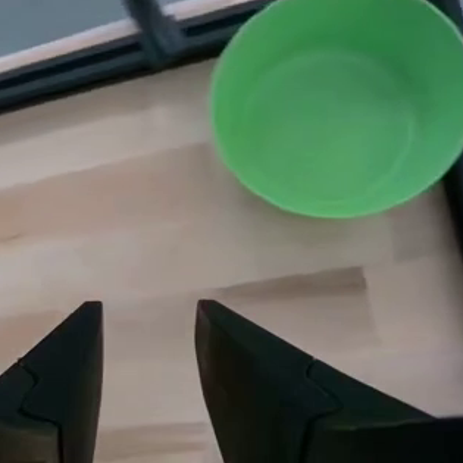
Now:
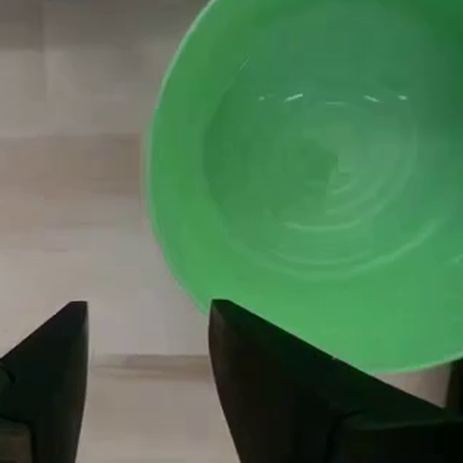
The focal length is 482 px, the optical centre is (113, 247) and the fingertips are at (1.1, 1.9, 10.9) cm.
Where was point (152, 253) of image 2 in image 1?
[231, 211]
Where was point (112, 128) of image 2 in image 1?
[194, 140]
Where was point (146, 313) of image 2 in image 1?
[235, 253]
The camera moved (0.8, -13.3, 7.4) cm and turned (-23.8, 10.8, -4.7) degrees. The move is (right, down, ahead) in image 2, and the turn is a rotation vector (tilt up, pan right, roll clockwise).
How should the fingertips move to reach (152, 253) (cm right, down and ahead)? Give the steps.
Match in image 1: (231, 211)
Lens distortion: small
Without the rotation = (231, 211) rotated by (23.8, -10.8, 4.7) degrees = (157, 2)
Disparity in y = 2 - 253 = -251 px
Pixels from centre = 2 - 247 = -245 px
Depth = (focal length × move down - pixels from centre × move ahead) / disparity = (482 × (-13.3) - (-245) × 7.4) / (-251) = (-6410.6 - (-1813)) / (-251) = -4597.6 / (-251) = 18.3 cm
Right of the camera = (x - centre x) × depth / focal length = (152 - 113) × 18.3 / 482 = 1.5 cm
Down from the camera = (y - centre y) × depth / focal length = (253 - 247) × 18.3 / 482 = 0.2 cm
Offset = (right, down, depth) - fingertips = (1.5, 0.2, 18.3) - (1.1, 1.9, 10.9) = (0.4, -1.7, 7.4) cm
Would closing now pinch that exact spot? no
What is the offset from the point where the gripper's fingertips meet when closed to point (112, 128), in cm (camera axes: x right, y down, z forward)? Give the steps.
Match in image 1: (194, 140)
Lens distortion: small
Without the rotation = (194, 140) rotated by (23.8, -10.8, 4.7) degrees = (128, -98)
Disparity in y = -98 - 128 = -226 px
Pixels from centre = -98 - 247 = -345 px
Depth = (focal length × move down - pixels from centre × move ahead) / disparity = (482 × (-13.3) - (-345) × 7.4) / (-226) = (-6410.6 - (-2553)) / (-226) = -3857.6 / (-226) = 17.1 cm
Right of the camera = (x - centre x) × depth / focal length = (112 - 113) × 17.1 / 482 = 0.0 cm
Down from the camera = (y - centre y) × depth / focal length = (128 - 247) × 17.1 / 482 = -4.2 cm
Offset = (right, down, depth) - fingertips = (0.0, -4.2, 17.1) - (1.1, 1.9, 10.9) = (-1.1, -6.1, 6.2) cm
Would closing now pinch that exact spot? no
